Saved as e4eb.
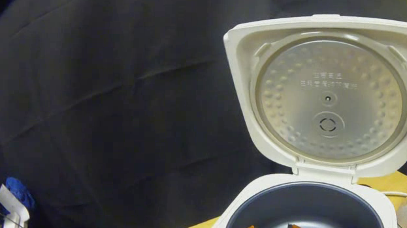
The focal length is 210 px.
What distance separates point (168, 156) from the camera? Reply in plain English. About 766 mm from the camera.
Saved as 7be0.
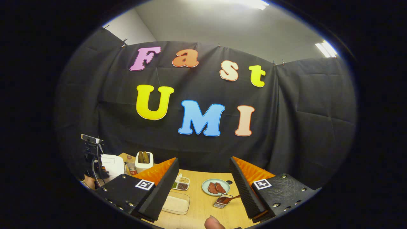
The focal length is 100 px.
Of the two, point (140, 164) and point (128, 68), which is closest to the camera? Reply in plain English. Looks like point (140, 164).
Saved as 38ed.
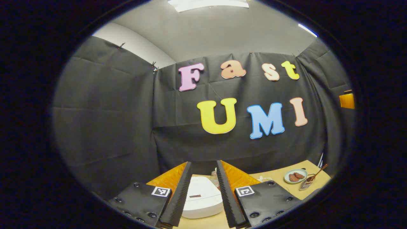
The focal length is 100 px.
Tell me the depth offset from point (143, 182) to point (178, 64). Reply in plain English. That's about 471 mm.
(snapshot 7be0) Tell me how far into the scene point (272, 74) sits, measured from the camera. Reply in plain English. 878 mm, roughly.
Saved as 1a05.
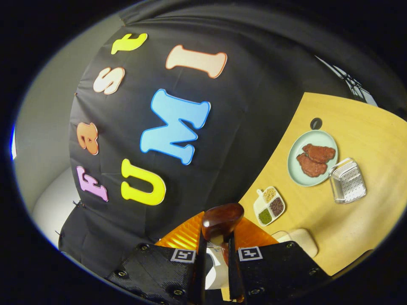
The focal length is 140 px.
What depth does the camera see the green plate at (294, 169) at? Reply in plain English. I'd estimate 415 mm.
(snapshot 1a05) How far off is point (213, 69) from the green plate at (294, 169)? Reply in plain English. 597 mm or so.
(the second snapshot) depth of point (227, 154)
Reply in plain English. 849 mm.
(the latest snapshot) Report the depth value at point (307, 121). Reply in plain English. Its depth is about 413 mm.
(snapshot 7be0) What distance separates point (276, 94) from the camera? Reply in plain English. It's about 846 mm away.
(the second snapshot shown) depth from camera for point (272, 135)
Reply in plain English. Depth: 812 mm.
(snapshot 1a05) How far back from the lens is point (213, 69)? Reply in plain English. I'd estimate 520 mm.
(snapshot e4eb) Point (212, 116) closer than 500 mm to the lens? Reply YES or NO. NO
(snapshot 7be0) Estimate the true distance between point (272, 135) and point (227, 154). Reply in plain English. It's about 491 mm.
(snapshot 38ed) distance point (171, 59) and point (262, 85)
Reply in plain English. That's roughly 2876 mm.
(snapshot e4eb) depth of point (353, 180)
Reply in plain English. Around 216 mm.
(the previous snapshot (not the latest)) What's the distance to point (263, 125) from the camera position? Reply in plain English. Looks like 783 mm.
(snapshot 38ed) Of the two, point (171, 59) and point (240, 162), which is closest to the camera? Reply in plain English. That's point (240, 162).
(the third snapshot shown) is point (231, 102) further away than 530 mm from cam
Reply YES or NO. YES
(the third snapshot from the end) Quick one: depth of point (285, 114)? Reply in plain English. I'd say 730 mm.
